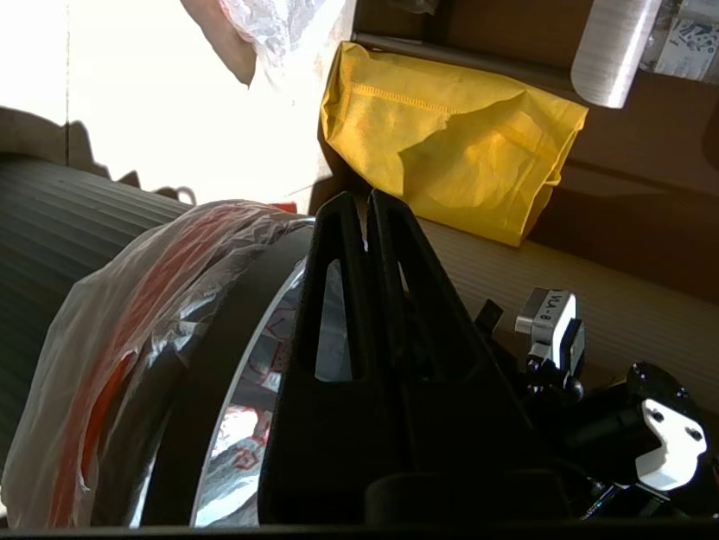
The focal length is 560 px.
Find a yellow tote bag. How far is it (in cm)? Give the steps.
Location: (452, 136)
Endpoints: (323, 101), (559, 177)
Size in the image = sqrt((559 - 323)**2 + (177 - 101)**2) = 248 px
Actual size ~ 33.9 cm
Distance from the camera = focal length * actual size / size in the image = 560 * 33.9 / 248 = 76.5 cm
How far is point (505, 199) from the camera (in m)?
0.762
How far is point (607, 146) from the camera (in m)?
0.925
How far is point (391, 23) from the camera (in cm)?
84.9
